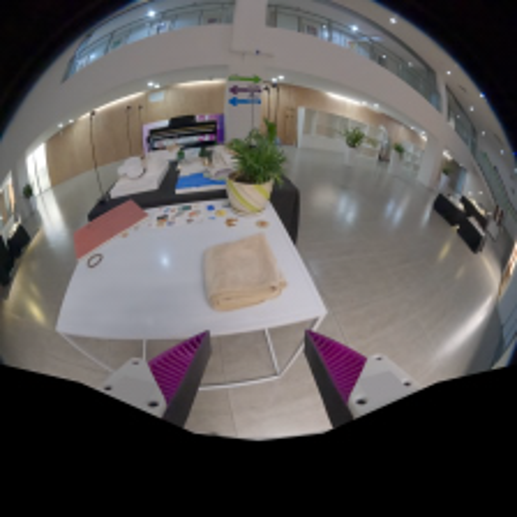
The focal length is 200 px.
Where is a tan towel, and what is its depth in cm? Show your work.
Location: (241, 273)
Edges: (206, 284), (274, 263)
Span in pixels = sqrt((274 - 206)^2 + (284 - 263)^2) = 71 px
Physical span: about 19.3 cm
Distance from the camera = focal length * physical span / span in pixels = 200 * 19.3 / 71 = 54.4 cm
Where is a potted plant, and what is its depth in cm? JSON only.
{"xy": [259, 160], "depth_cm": 63.0}
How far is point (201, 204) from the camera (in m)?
0.832
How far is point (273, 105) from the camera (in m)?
4.364
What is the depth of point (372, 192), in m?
3.293
